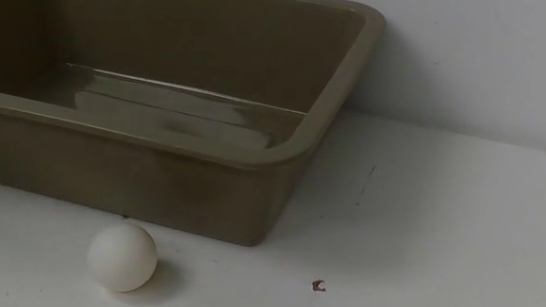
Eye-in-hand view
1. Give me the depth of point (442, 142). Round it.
66 centimeters
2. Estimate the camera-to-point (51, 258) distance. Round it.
54 centimeters
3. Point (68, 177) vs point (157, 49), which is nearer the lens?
Point (68, 177)
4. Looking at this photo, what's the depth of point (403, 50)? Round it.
66 centimeters
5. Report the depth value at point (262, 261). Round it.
54 centimeters
